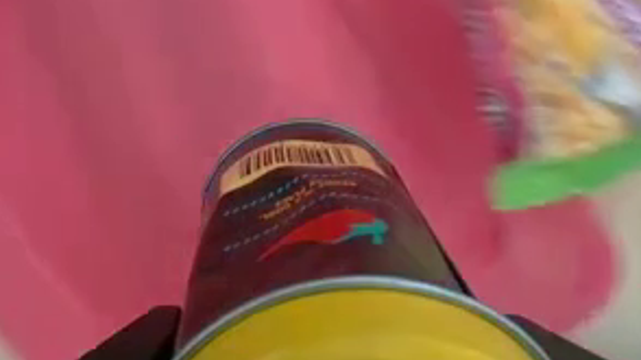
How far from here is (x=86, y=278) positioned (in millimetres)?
288

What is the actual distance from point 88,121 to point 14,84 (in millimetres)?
32

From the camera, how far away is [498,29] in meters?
0.239

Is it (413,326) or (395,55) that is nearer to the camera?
(413,326)

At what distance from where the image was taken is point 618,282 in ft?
1.092

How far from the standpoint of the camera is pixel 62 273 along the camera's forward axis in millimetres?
287

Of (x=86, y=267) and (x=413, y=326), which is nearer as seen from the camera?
(x=413, y=326)

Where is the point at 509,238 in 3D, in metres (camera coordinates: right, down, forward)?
(0.083, 0.027, 0.321)

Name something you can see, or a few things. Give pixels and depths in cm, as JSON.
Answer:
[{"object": "colourful snack packet", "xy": [576, 12], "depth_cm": 24.8}, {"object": "red tray", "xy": [75, 66], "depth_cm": 28.2}]

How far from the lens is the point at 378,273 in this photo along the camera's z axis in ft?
0.246

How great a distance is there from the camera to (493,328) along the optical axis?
7.1 cm

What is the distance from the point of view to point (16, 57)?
0.909 ft

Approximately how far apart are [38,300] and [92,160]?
63mm

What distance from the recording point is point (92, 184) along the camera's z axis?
28.6 cm

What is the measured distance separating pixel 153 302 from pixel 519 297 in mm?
163

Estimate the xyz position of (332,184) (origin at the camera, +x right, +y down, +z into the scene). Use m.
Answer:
(0.002, 0.001, 0.108)

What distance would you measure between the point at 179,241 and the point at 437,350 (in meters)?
0.241

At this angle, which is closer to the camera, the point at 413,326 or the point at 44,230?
the point at 413,326
